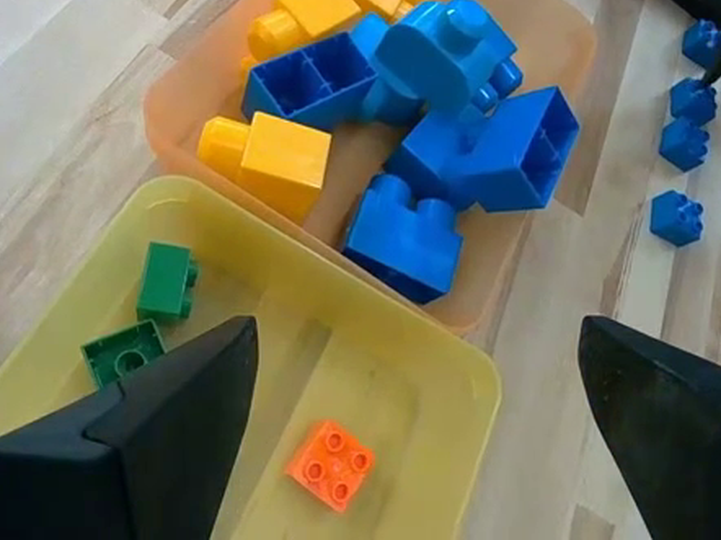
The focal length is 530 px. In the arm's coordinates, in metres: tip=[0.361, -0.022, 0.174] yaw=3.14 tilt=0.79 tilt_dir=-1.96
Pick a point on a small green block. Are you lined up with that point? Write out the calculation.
Small green block: pixel (170, 268)
Going straight down, the gripper lands at: (268, 411)
Gap right in the image ≈ -0.055 m
Gap up in the image ≈ 0.059 m
Image right, in the arm's axes = (cos(yaw), sin(yaw)) = (cos(3.14), sin(3.14)) = (-1.000, 0.002)
Image up, in the arm's axes = (-sin(yaw), cos(yaw)) = (-0.002, -1.000)
Move = gap right * image right + gap up * image up = -0.055 * (-1.000, 0.002) + 0.059 * (-0.002, -1.000) = (0.055, -0.059) m
Target = tip + move = (0.361, -0.022) + (0.055, -0.059) = (0.416, -0.081) m
Distance to move = sqrt(0.055^2 + (-0.059)^2) = 0.081 m
Lined up (within 0.02 m)? 0.081 >= 0.02, so no
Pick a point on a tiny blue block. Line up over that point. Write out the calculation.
Tiny blue block: pixel (677, 212)
Going straight down, the gripper lands at: (268, 411)
Gap right in the image ≈ 0.297 m
Gap up in the image ≈ 0.149 m
Image right, in the arm's axes = (cos(yaw), sin(yaw)) = (cos(3.14), sin(3.14)) = (-1.000, 0.002)
Image up, in the arm's axes = (-sin(yaw), cos(yaw)) = (-0.002, -1.000)
Move = gap right * image right + gap up * image up = 0.297 * (-1.000, 0.002) + 0.149 * (-0.002, -1.000) = (-0.297, -0.148) m
Target = tip + move = (0.361, -0.022) + (-0.297, -0.148) = (0.064, -0.170) m
Distance to move = sqrt((-0.297)^2 + (-0.148)^2) = 0.332 m
Lined up before moving (within 0.02 m)? 0.332 >= 0.02, so no
